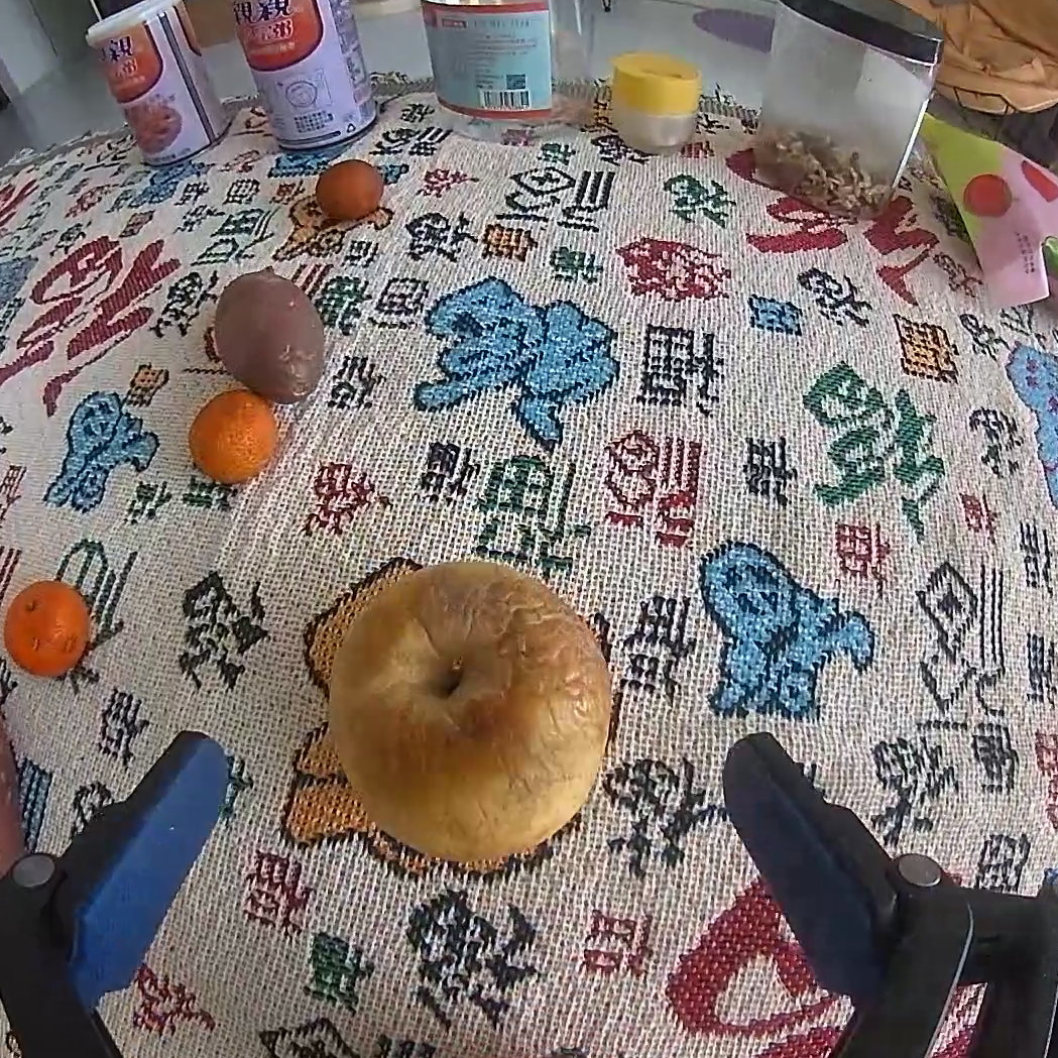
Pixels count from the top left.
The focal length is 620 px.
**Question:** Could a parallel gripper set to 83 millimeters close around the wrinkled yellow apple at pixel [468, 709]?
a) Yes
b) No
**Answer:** a

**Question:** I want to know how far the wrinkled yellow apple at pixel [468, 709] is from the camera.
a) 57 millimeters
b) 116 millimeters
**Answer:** b

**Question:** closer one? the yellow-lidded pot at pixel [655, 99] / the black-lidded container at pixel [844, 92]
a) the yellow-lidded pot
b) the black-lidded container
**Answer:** b

